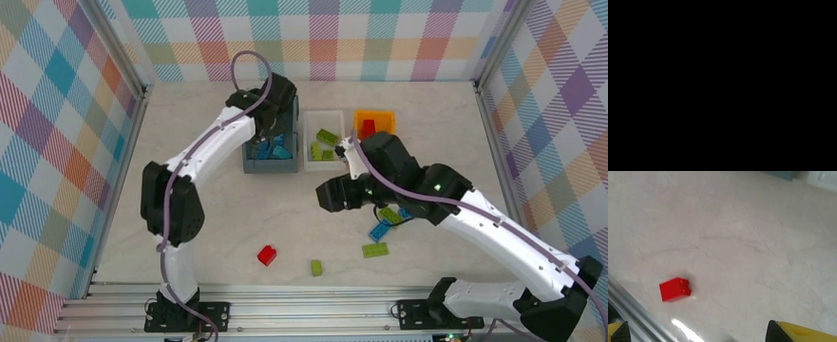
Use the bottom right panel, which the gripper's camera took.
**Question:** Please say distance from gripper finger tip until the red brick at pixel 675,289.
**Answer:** About 278 millimetres

